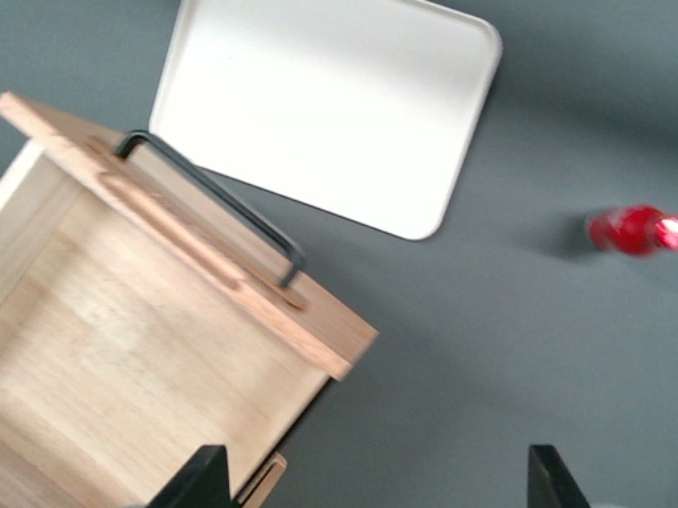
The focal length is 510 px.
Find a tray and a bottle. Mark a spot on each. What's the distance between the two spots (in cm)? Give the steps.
Tray: at (326, 87), depth: about 62.3 cm
Bottle: at (638, 232), depth: about 46.3 cm
Offset across the image: about 36.4 cm
Depth offset = 62.3 - 46.3 = 16.0 cm
Total distance = sqrt(offset across the image^2 + depth offset^2) = sqrt(36.4^2 + 16.0^2) = 39.8 cm
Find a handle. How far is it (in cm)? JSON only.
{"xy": [258, 225], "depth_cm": 37.3}
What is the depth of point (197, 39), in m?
0.629
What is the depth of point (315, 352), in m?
0.321
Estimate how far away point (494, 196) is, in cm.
62.1
